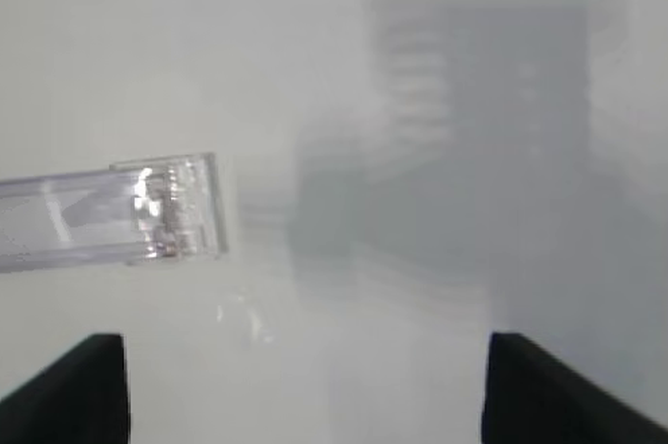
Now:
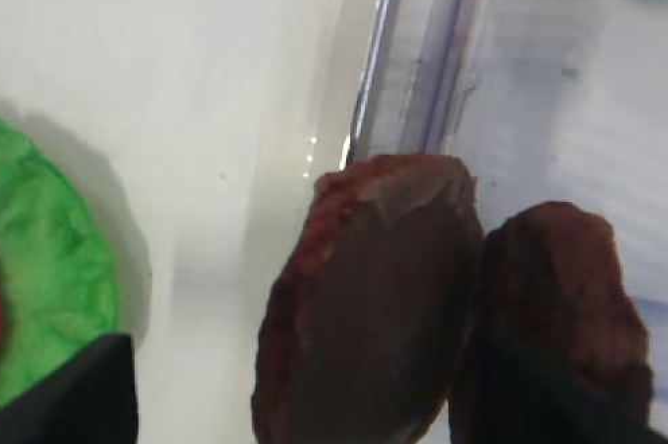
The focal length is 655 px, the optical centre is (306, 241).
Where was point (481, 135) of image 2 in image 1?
out of view
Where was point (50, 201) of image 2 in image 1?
out of view
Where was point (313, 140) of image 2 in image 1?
out of view
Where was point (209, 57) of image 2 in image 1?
out of view
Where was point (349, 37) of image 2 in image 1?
out of view
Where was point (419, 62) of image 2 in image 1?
out of view
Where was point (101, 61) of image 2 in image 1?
out of view
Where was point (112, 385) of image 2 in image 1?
on the gripper
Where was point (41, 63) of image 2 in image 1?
out of view
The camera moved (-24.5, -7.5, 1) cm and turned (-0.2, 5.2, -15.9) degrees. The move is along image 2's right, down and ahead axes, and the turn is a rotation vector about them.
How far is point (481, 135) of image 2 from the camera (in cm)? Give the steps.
Match in image 1: out of view, so can't triangulate
Depth ≈ 20.9 cm
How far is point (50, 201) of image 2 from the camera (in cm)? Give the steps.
Match in image 1: out of view, so can't triangulate
Depth ≈ 18.6 cm
